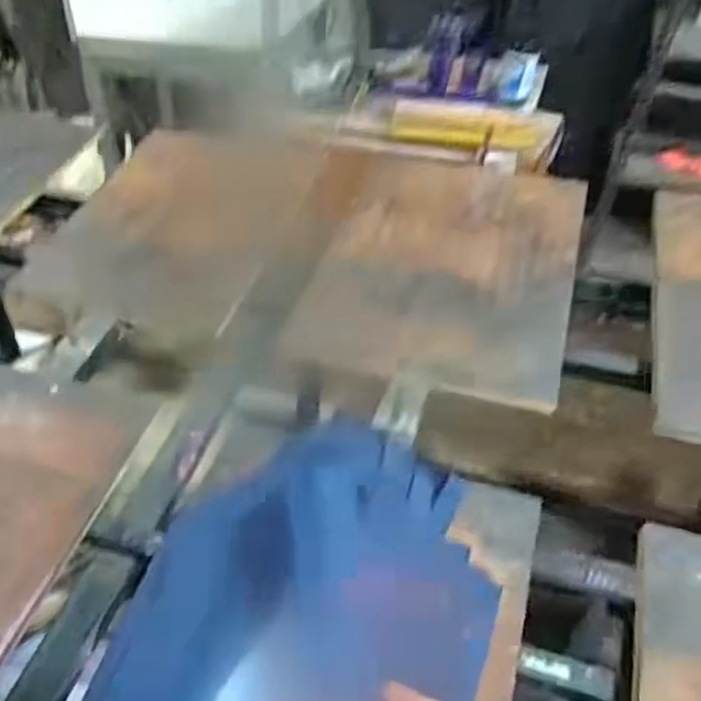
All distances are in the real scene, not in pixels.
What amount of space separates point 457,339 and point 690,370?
0.317 meters

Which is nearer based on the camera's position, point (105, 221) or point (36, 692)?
point (36, 692)

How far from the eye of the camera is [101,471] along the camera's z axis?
0.879 metres

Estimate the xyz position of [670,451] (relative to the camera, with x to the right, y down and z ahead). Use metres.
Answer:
(0.780, 0.272, 1.897)

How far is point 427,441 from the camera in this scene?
2296mm

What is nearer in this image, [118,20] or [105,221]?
[105,221]

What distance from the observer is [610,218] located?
8.552ft

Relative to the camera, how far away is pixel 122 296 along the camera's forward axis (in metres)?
1.451

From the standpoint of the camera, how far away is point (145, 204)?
145.5 centimetres

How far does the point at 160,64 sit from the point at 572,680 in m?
2.479

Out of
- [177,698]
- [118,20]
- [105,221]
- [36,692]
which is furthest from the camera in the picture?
[118,20]

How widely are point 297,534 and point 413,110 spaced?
170.1cm

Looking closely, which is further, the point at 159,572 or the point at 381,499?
the point at 381,499

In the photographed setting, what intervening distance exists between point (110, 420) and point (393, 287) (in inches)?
21.12

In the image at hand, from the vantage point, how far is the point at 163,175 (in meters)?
1.462

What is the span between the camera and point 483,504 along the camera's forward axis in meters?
0.862

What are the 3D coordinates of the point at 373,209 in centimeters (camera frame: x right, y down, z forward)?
(2.9, -25.1, 137.7)

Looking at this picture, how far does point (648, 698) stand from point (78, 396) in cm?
80.9

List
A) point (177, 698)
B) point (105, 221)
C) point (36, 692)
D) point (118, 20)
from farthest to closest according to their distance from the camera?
point (118, 20) → point (105, 221) → point (36, 692) → point (177, 698)

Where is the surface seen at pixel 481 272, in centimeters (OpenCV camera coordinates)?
(20.5, -11.9, 125.1)

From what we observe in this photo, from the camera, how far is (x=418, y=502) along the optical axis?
2.691ft

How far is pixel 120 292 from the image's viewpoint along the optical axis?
4.751ft

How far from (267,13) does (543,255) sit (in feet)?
5.168
